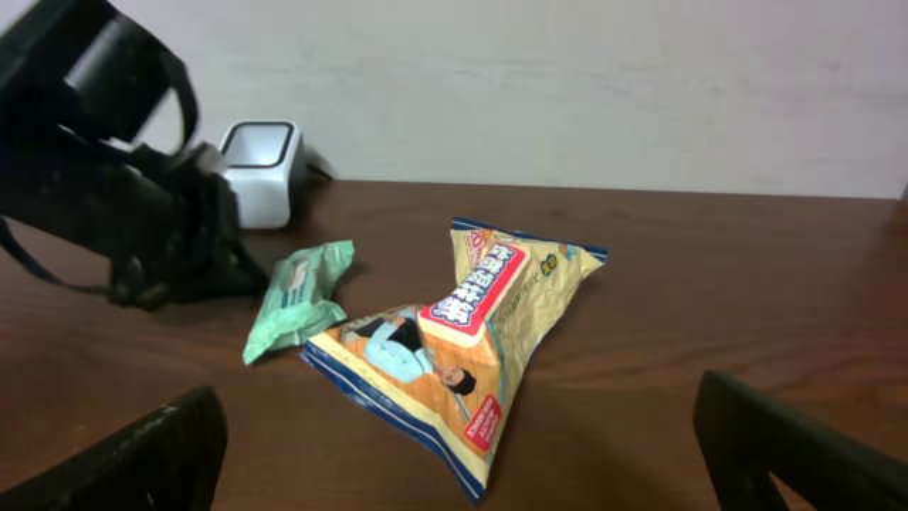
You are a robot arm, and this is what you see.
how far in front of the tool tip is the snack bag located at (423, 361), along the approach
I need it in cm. About 15.1 centimeters.
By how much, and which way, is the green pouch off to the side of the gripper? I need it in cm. Something like 11.1 centimeters to the left.
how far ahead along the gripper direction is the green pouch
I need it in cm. I'd say 21.2 centimeters.
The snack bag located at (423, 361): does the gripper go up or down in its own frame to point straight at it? Shift down.
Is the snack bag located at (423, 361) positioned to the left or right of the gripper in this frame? Going by the photo, left.
